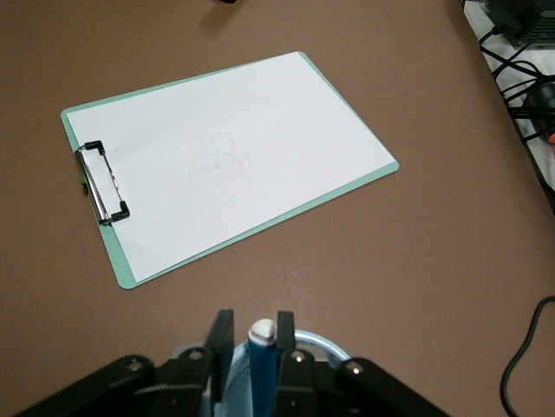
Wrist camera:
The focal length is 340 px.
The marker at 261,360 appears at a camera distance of 15cm.
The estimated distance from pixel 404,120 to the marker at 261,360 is 36cm.
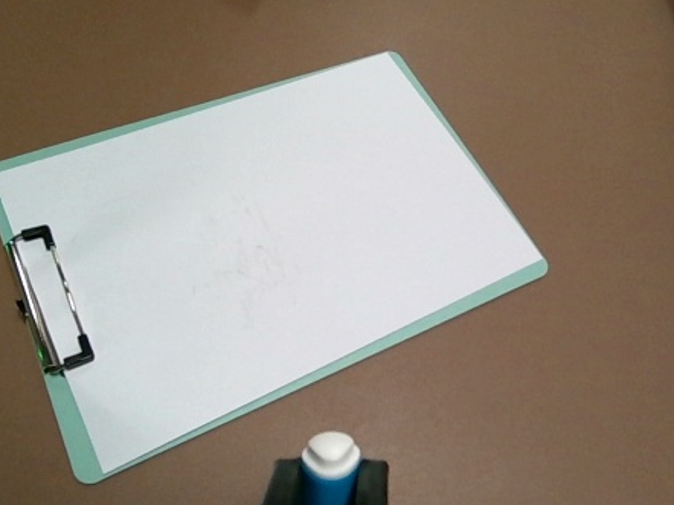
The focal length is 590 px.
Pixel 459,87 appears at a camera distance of 47cm.
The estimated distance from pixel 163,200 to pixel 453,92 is 24cm.
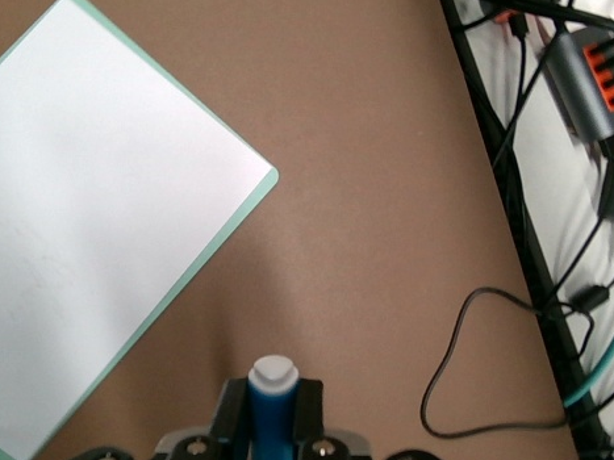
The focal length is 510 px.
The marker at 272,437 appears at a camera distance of 15cm.
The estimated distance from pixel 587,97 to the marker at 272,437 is 41cm.
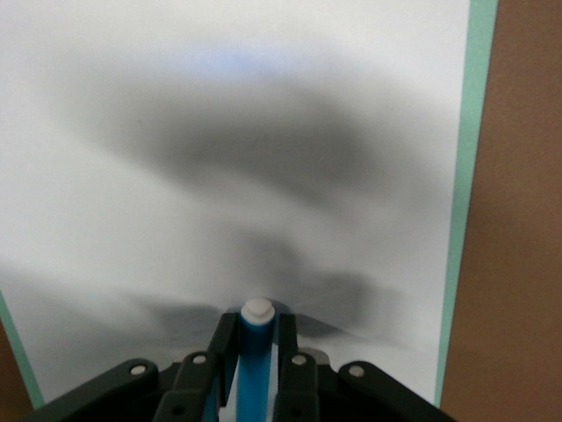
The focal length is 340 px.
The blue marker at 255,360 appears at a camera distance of 15cm.
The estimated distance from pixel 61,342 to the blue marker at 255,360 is 10cm.
